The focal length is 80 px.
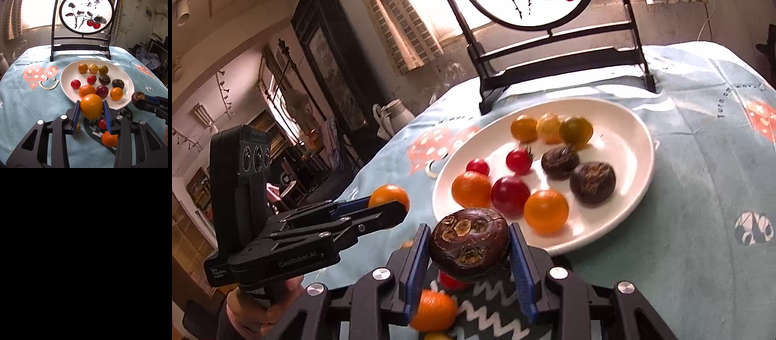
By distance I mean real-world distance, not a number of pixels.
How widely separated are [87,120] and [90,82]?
124 mm

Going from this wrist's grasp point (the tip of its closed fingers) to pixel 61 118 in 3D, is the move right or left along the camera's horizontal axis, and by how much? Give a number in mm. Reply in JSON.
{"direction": "left", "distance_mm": 37}

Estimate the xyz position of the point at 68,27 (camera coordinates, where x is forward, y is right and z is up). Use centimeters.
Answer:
(35.7, -9.2, 30.8)

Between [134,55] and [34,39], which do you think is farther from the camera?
[134,55]

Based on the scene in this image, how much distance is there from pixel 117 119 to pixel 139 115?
0.194 metres

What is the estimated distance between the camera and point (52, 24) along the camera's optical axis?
300 millimetres

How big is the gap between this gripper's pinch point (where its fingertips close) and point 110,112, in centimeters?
4.5

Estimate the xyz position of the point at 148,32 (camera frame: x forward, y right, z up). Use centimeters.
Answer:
(94.1, 125.8, 103.7)

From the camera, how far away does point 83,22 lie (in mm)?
340

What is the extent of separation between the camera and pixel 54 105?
0.200 m

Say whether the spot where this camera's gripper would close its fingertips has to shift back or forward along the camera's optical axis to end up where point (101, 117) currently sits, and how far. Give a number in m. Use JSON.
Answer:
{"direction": "forward", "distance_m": 0.056}

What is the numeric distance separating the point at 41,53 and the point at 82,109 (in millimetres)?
468

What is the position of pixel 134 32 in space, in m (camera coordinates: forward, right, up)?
(0.982, 0.883, 0.915)

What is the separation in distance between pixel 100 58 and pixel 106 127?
0.383 m

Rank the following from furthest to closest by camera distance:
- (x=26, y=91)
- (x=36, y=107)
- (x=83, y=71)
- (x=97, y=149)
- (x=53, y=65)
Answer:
(x=53, y=65)
(x=83, y=71)
(x=26, y=91)
(x=36, y=107)
(x=97, y=149)

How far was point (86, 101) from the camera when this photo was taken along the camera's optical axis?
112 mm

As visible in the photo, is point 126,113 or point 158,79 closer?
point 126,113

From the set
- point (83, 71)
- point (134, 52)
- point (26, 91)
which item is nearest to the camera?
point (26, 91)

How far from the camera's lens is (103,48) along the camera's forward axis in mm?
480

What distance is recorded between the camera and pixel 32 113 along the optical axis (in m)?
0.168

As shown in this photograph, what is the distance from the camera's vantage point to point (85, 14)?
305 mm

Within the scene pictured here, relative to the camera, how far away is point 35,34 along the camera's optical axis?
2.394 feet

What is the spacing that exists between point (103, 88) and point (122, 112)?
0.091 metres

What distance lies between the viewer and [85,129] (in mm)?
167

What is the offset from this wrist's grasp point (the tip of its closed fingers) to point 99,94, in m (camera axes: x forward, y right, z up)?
(0.084, 0.029, 0.003)

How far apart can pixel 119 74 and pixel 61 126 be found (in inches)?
12.33

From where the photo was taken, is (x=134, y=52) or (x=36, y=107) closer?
(x=36, y=107)
